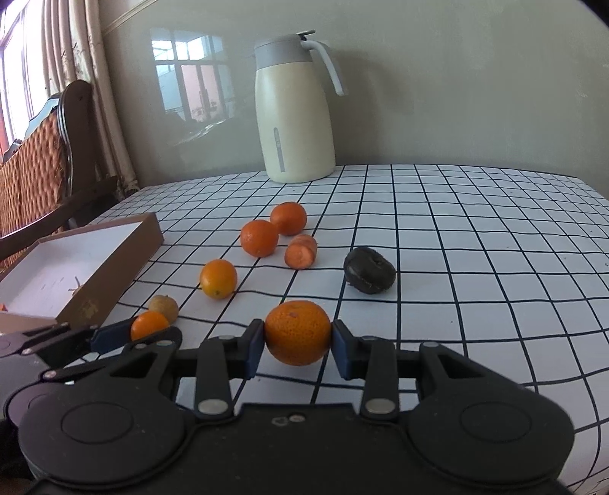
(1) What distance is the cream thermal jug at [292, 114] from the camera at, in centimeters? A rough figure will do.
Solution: about 43 cm
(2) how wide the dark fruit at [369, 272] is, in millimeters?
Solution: about 42 mm
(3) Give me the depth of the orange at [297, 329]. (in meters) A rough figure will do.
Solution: about 0.12 m
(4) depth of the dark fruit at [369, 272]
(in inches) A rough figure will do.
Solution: about 8 in
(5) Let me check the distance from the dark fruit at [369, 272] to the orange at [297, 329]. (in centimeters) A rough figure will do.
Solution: about 11 cm
